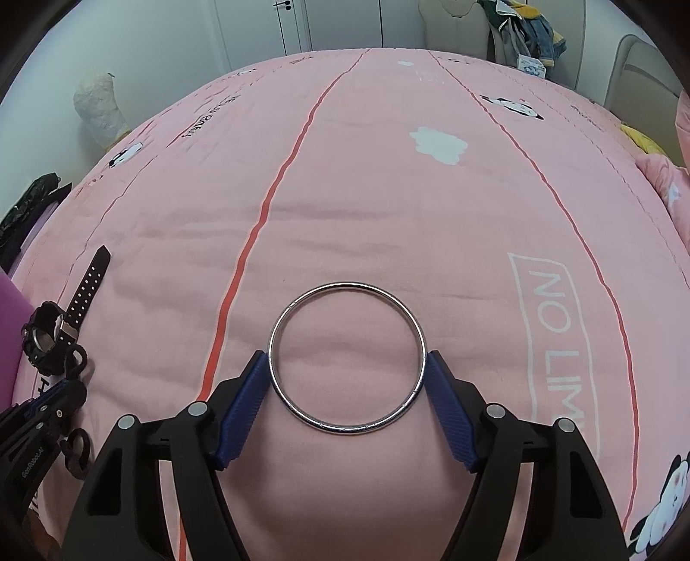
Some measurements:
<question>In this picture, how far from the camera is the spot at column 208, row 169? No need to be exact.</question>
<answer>0.23 m.</answer>
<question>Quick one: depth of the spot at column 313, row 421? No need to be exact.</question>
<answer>0.10 m.</answer>
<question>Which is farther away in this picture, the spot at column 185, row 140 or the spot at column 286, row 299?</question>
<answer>The spot at column 185, row 140.</answer>
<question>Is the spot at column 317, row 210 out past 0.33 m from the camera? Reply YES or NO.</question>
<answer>NO.</answer>
